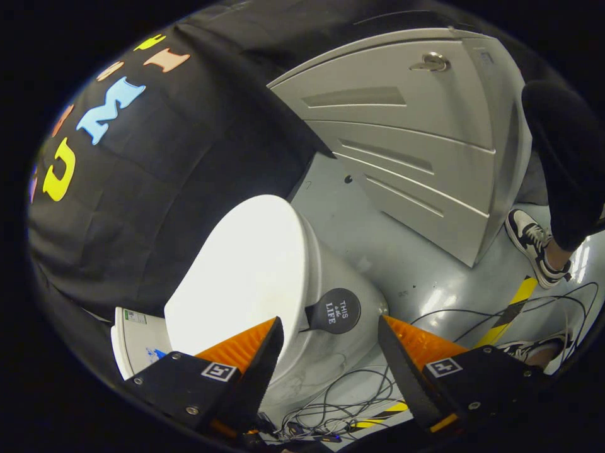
1. Estimate how far from the lens pixel x=253, y=173 is. In cm, please. Roughly is fine. Write numbers in words.
One hundred five centimetres.
2. How far does pixel x=157, y=224 lie from the point of view of this shot? In cm, please. Roughly is fine. Write numbers in words.
Eighty-two centimetres.
3. Give me the depth of pixel x=280, y=134. In cm, please. Roughly is fine. Write numbers in words.
One hundred seven centimetres.
4. How far from the camera would you say pixel x=413, y=242 is? In cm, please. Roughly is fine. Write numbers in words.
Forty-eight centimetres.
5. Which of these two is further from the camera: pixel x=476, y=282, pixel x=301, y=131?
Pixel x=301, y=131.
6. What is the Euclidean distance between pixel x=253, y=173 and pixel x=476, y=282? In cm, please. Roughly is fine. Write numbers in words.
One hundred eight centimetres.
7. Compute the depth of pixel x=283, y=155 in camera coordinates. In cm, please. Roughly is fine. Write numbers in words.
One hundred fourteen centimetres.
